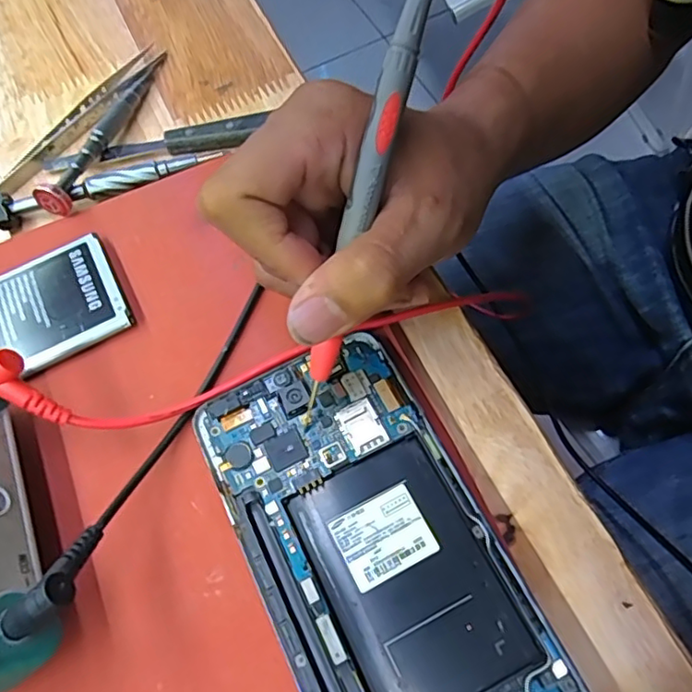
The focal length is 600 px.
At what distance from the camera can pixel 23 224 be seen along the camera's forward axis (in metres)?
0.284

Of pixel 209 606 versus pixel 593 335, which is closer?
pixel 209 606

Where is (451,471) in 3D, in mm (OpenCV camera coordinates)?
(37, 44, 210)

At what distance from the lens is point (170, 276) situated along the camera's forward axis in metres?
0.260

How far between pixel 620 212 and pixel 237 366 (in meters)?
0.325

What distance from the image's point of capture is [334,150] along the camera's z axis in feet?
0.601

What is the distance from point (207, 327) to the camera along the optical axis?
24.7cm

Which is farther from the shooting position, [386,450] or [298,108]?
[386,450]

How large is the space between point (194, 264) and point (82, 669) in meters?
0.158

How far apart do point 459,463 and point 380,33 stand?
1437 millimetres

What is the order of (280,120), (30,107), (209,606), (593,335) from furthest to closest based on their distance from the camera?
(593,335) → (30,107) → (209,606) → (280,120)

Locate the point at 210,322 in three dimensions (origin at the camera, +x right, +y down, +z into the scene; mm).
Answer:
(-56, -10, 247)

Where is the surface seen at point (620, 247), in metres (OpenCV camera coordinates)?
(0.194, -0.070, 0.424)

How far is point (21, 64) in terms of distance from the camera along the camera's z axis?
338 millimetres

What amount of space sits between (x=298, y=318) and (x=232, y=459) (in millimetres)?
64

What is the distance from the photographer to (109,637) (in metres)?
0.199

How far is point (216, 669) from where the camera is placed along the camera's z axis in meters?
0.193

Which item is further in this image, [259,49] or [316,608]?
[259,49]

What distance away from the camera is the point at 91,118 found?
0.309 metres

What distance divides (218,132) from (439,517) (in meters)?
0.207

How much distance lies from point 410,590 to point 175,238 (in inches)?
7.01

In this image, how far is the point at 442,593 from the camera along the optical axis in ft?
0.644

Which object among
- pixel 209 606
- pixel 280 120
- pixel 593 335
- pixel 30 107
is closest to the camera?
pixel 280 120
